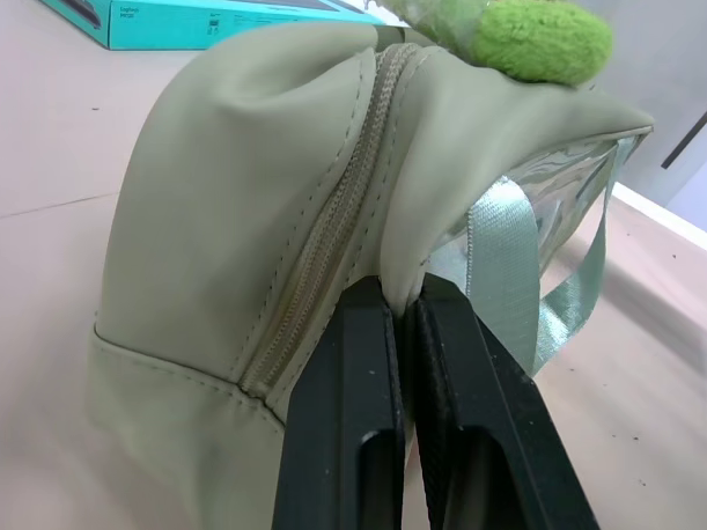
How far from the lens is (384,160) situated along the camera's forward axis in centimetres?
9.7

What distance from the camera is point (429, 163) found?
90 mm

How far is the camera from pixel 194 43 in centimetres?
47.5

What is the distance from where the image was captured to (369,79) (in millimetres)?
98

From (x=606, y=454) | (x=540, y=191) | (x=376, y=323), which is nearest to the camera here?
(x=376, y=323)

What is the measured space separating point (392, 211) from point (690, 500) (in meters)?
0.263

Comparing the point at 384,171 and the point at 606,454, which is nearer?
the point at 384,171

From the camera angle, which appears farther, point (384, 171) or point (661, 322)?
point (661, 322)

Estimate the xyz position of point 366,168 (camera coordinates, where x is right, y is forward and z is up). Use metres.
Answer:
(0.003, 0.097, 0.021)

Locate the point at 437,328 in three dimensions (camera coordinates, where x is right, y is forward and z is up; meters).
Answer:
(0.013, 0.072, -0.010)

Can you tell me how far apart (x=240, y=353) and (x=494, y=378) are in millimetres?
64

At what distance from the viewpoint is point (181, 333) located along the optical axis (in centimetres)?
10.9

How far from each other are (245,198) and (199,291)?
0.024m

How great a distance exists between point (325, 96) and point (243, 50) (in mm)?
22

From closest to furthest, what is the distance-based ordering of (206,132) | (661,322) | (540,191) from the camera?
(206,132) → (540,191) → (661,322)

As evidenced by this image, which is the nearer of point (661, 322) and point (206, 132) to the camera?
point (206, 132)

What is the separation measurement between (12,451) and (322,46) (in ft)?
0.498

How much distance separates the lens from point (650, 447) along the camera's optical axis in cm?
26.0

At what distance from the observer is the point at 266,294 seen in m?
0.105

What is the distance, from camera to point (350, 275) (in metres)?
0.101

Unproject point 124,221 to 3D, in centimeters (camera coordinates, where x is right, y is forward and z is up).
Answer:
(-5.3, 10.6, 1.0)

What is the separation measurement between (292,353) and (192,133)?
0.054 m

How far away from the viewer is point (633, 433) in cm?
26.3
